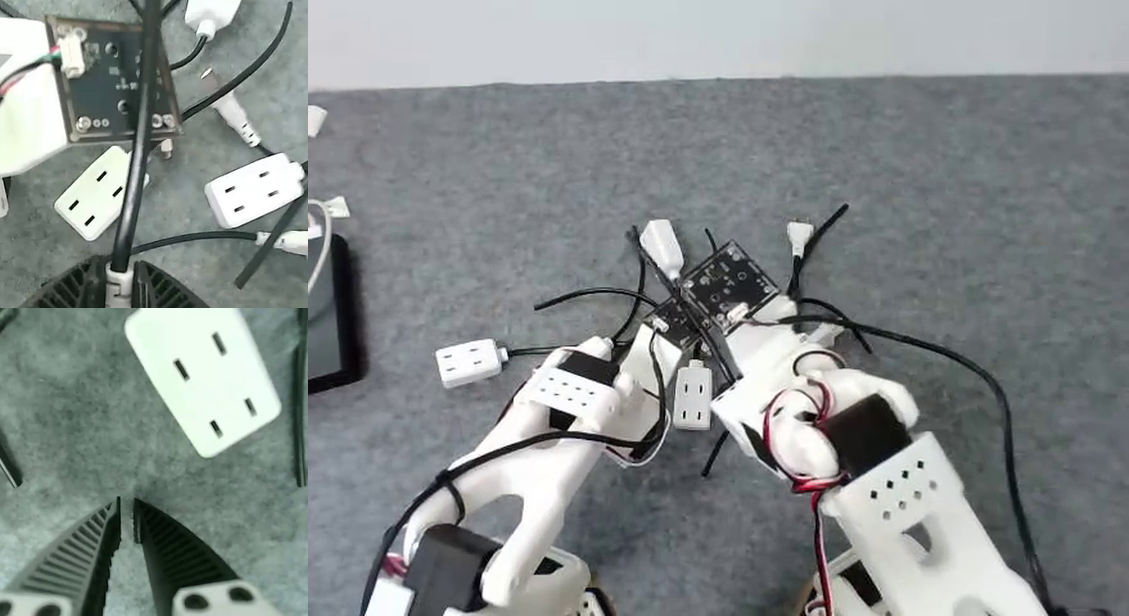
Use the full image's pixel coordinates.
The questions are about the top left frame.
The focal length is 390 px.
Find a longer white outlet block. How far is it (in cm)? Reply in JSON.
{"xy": [257, 192], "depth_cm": 22.0}
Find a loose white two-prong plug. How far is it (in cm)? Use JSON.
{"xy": [304, 242], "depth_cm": 22.3}
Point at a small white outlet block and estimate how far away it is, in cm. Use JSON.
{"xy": [100, 193], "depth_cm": 21.1}
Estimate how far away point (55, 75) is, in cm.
12.8
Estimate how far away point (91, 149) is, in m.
0.236
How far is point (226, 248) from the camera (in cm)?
23.5
